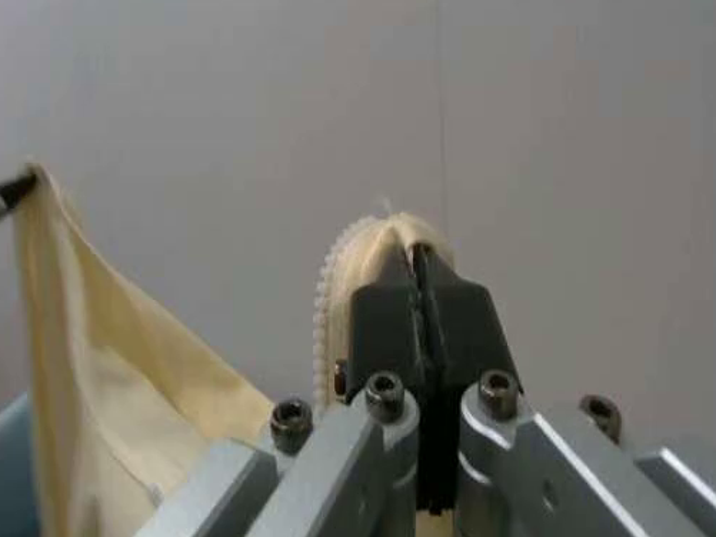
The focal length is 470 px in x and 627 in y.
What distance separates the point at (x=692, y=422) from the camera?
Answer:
53.1 centimeters
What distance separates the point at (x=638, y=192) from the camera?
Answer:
53.6 centimeters
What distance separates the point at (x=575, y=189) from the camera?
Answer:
58.0 centimeters
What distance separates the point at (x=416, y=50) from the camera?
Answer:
68.8 centimeters
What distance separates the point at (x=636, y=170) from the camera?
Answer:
53.4 centimeters
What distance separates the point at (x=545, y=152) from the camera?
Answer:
59.6 centimeters
